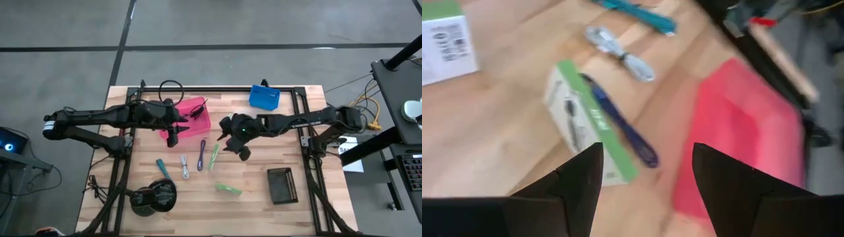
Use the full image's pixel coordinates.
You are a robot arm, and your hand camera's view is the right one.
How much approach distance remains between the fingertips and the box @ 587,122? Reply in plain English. Only counting the approach direction, the box @ 587,122 is forward of the fingertip plane by 7.1 cm.
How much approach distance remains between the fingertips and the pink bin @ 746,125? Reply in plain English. Only counting the approach direction, the pink bin @ 746,125 is forward of the fingertip plane by 29.4 cm.
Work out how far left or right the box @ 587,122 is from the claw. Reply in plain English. The side-to-side move that centers the gripper on the box @ 587,122 is 4.8 cm left.
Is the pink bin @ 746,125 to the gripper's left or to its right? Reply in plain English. To line up with the pink bin @ 746,125, the gripper must shift right.
